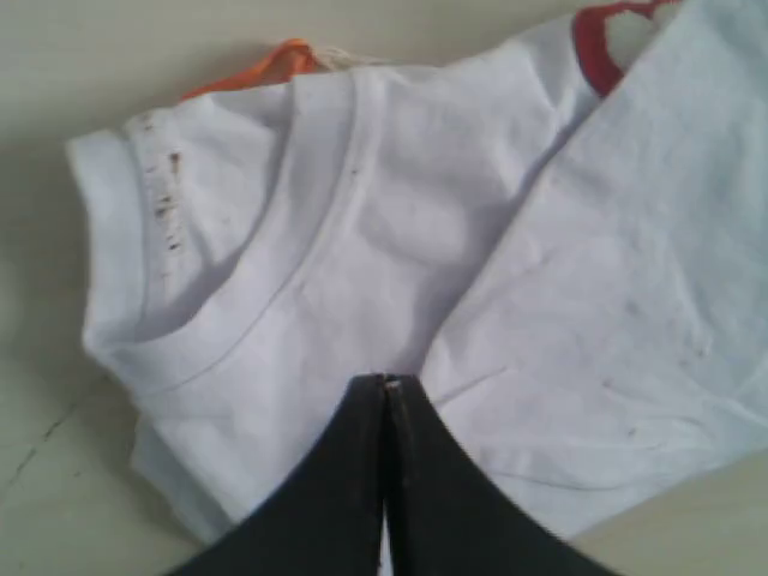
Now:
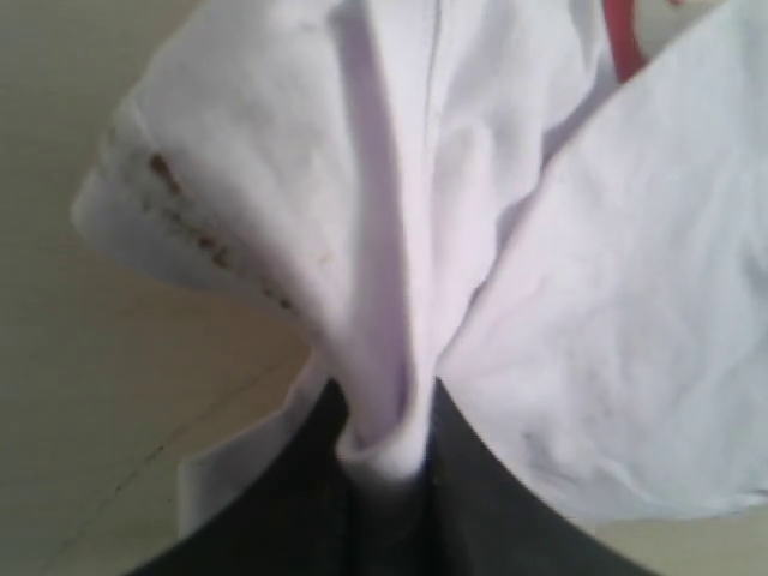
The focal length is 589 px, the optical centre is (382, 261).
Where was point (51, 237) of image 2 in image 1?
out of view
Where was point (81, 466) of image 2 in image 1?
out of view
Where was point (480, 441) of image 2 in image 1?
on the gripper
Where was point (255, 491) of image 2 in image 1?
on the gripper
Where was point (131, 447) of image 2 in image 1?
[29, 423]
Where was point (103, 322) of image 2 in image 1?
out of view
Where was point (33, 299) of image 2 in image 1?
out of view
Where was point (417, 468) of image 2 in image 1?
moved
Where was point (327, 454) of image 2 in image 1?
on the gripper
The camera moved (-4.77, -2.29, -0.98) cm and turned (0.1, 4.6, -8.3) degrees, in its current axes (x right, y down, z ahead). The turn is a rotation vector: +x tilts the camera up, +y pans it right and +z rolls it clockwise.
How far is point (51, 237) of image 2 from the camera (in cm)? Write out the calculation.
Same point in image 1: out of view, so can't triangulate
Estimated depth ≈ 15.8 cm
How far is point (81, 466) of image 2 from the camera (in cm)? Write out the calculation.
Same point in image 1: out of view, so can't triangulate
Estimated depth ≈ 16.7 cm
